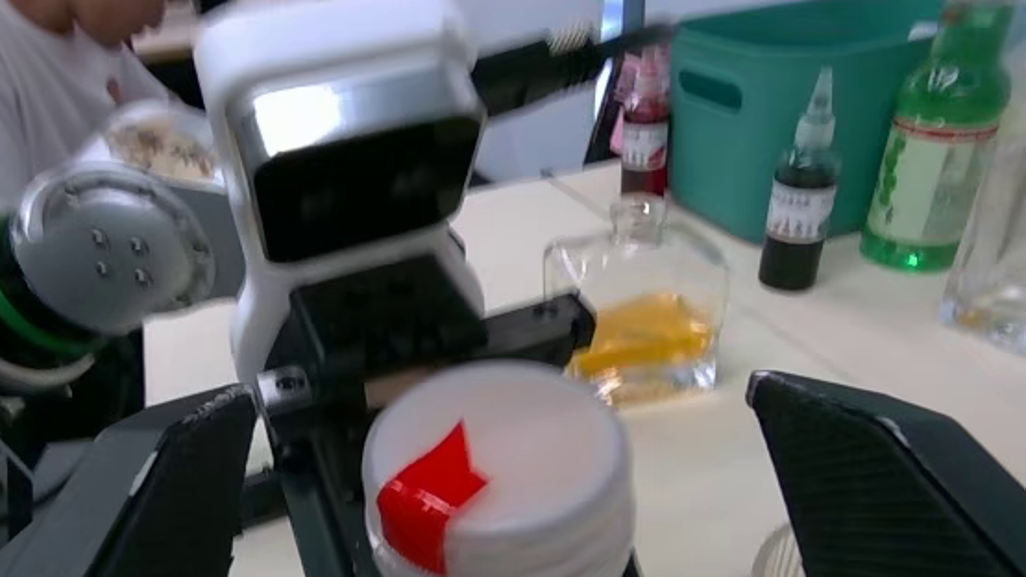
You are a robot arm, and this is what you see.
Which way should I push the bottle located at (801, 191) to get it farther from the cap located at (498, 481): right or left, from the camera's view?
Right
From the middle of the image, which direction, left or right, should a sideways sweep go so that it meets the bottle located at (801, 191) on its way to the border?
Right
